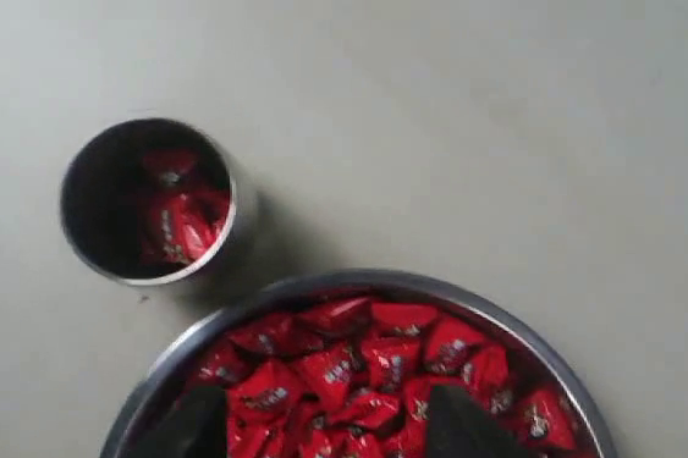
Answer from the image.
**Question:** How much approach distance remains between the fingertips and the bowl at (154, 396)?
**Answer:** 127 millimeters.

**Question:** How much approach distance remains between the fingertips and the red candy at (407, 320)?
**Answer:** 144 millimeters.

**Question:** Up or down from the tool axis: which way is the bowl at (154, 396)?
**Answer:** Down.

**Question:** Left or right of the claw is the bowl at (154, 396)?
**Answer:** Left.

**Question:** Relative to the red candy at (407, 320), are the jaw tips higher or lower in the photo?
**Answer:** Lower.

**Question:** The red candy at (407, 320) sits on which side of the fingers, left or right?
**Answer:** Right.

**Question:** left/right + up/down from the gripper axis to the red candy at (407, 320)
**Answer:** 37 millimeters to the right, 45 millimeters down.

